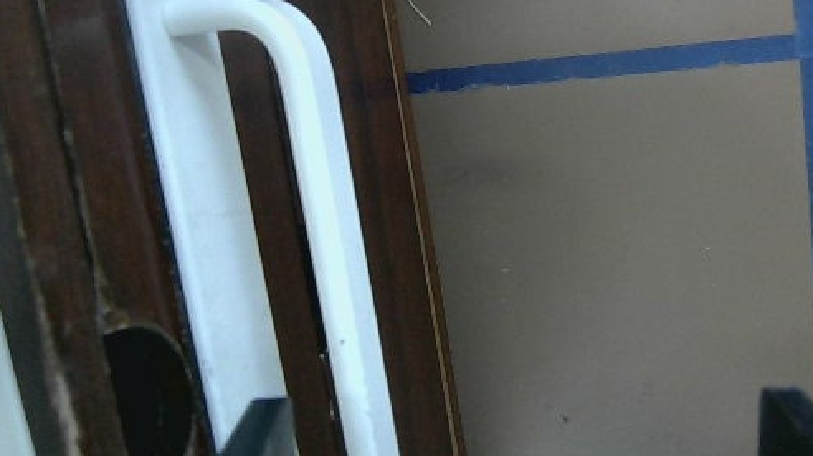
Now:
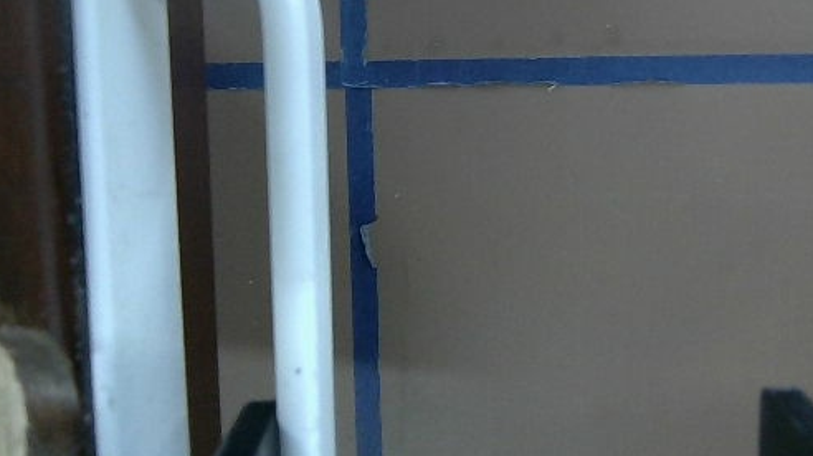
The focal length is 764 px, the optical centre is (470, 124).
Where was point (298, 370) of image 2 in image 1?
moved
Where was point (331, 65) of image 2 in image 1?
[785, 38]
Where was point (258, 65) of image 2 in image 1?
[709, 45]
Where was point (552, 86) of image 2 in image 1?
out of view
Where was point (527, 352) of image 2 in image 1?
out of view
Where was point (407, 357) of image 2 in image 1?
out of view
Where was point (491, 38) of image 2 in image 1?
out of view
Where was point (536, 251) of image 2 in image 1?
out of view
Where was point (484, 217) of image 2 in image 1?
out of view
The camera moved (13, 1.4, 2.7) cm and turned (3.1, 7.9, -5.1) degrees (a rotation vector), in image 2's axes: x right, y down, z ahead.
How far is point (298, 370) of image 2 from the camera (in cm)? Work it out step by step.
Same point in image 1: it moved, so can't triangulate
Depth ≈ 13.5 cm
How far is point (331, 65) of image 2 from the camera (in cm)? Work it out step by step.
Same point in image 1: (785, 38)
Lens distortion: small
With the camera's turn undone = (785, 38) rotated by (-3.1, -7.9, 5.1) degrees = (671, 105)
Disparity in x = 671 − 331 = 340 px
Pixels from centre = 671 − 470 = 201 px
Depth = (focal length × move right − pixels from centre × move ahead) ÷ disparity = (764 × 13 − 201 × 2.7) ÷ 340 = (9932 − 542.7) ÷ 340 = 9389.3 ÷ 340 = 27.6 cm
